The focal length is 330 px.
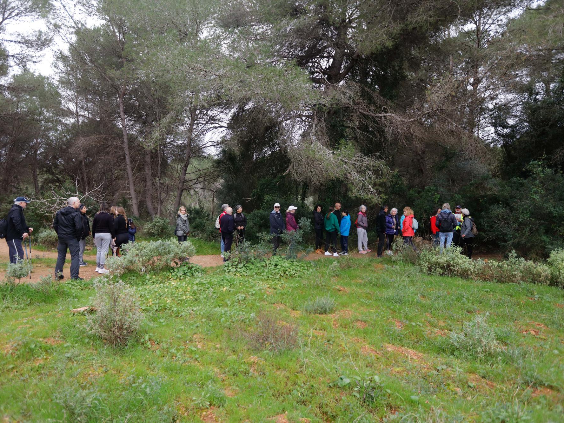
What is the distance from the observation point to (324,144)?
11300mm

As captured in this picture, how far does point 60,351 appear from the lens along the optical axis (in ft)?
12.4

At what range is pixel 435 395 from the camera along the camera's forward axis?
3.29 meters

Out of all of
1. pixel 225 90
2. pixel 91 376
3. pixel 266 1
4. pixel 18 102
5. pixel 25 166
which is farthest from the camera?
pixel 25 166

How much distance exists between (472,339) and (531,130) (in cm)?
1186

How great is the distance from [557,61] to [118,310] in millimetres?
14647

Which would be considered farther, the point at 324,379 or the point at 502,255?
the point at 502,255

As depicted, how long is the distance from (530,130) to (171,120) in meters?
13.8

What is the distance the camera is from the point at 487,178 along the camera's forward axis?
11780mm

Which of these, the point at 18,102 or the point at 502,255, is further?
the point at 18,102

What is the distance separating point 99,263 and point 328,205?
8.15 m

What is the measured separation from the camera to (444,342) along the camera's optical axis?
4.52m

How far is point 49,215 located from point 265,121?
10.9 metres

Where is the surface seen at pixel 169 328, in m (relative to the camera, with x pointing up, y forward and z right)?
(-1.70, 4.77, -1.64)

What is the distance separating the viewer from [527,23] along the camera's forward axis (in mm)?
10772

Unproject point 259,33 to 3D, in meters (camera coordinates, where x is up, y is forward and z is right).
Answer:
(6.55, 12.20, -0.85)

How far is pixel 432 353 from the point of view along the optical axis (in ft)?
14.2

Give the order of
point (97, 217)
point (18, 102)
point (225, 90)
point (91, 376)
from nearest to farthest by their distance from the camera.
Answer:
point (91, 376)
point (97, 217)
point (225, 90)
point (18, 102)

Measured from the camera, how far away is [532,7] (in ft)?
38.2

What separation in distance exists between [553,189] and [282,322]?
9.78 m

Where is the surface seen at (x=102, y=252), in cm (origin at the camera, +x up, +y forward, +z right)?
(-106, 851, -466)

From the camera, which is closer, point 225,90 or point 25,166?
point 225,90

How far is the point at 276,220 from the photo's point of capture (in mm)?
9670
